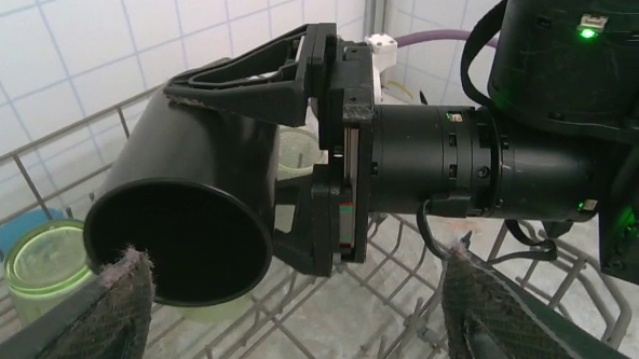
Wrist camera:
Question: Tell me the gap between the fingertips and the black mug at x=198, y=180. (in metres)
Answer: My estimate: 0.074 m.

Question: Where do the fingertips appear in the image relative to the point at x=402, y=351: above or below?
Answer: In the image, the fingertips are above the point at x=402, y=351.

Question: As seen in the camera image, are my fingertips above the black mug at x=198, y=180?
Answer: No.

